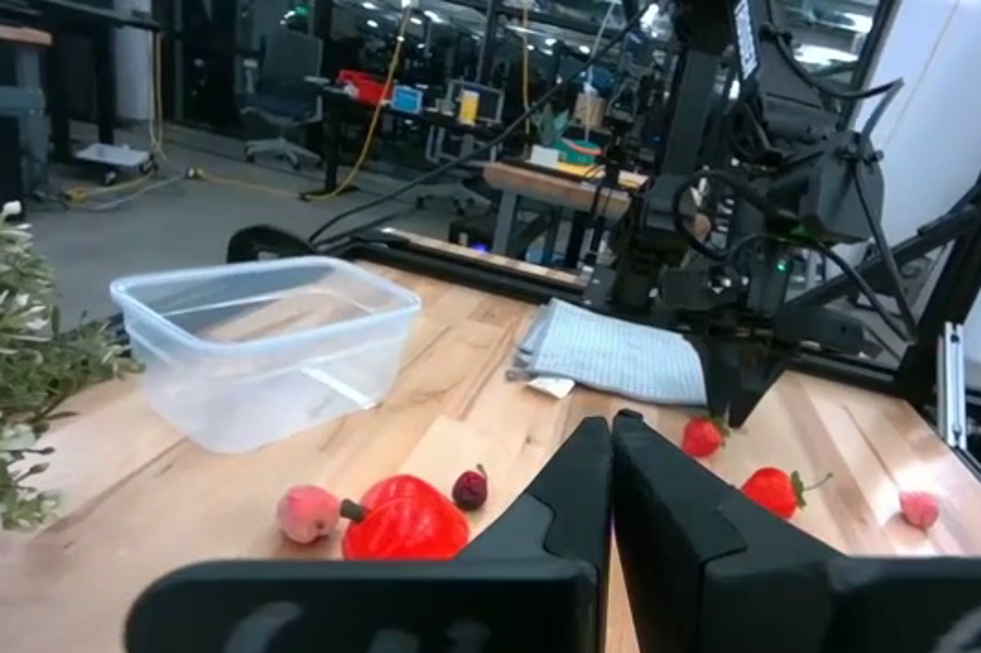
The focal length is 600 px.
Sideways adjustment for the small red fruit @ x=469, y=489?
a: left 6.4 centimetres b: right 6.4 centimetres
a
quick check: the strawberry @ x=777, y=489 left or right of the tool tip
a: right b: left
a
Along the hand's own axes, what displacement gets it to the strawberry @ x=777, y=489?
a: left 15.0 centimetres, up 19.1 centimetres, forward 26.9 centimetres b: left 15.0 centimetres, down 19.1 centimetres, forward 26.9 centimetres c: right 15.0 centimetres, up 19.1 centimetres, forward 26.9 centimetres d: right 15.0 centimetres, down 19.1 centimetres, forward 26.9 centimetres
d
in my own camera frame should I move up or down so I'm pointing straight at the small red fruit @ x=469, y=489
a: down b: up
a
